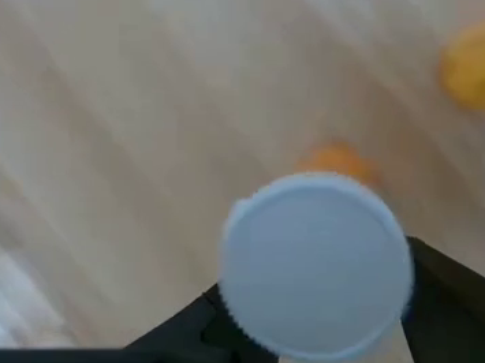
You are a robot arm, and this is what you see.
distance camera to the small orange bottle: 5.8 cm
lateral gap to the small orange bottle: Left: 0.8 cm
